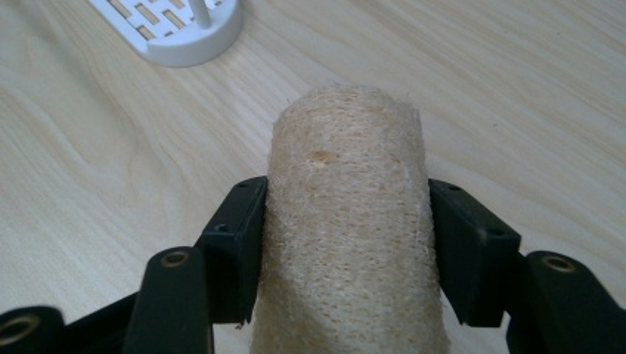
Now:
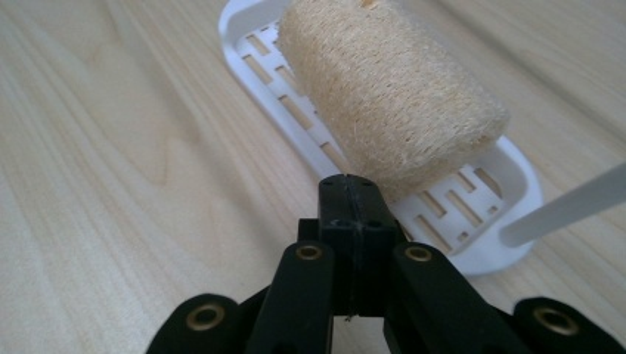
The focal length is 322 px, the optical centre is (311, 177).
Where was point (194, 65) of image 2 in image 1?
out of view
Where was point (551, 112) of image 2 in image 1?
out of view
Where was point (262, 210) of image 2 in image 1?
[62, 41]
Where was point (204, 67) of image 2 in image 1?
out of view
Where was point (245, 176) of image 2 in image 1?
[52, 22]
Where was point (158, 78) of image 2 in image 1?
out of view
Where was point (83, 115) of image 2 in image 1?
out of view
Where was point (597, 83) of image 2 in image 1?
out of view
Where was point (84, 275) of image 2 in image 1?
out of view
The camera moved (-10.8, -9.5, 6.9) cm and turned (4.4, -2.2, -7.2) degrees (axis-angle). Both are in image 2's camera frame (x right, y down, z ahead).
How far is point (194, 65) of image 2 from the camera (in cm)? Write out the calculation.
Match in image 1: out of view, so can't triangulate
Depth ≈ 15.8 cm
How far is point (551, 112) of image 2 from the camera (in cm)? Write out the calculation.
Match in image 1: out of view, so can't triangulate
Depth ≈ 15.4 cm
